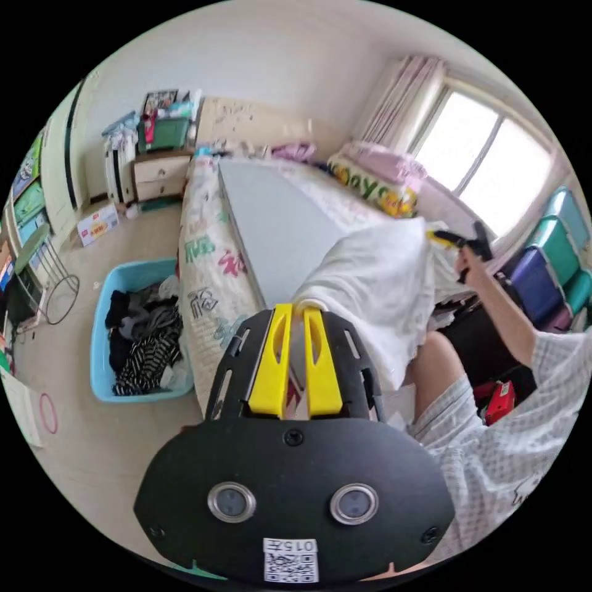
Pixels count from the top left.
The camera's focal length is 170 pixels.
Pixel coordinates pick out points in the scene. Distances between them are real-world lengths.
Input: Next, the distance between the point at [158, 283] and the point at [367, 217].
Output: Estimated: 130.5 cm.
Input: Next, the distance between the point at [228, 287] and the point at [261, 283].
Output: Estimated: 8.0 cm.
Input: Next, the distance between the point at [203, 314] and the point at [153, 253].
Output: Estimated: 105.9 cm.
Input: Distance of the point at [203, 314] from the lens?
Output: That's 34.3 cm.
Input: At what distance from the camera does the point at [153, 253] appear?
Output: About 93.0 cm from the camera.
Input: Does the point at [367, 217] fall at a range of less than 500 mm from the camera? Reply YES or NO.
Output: NO
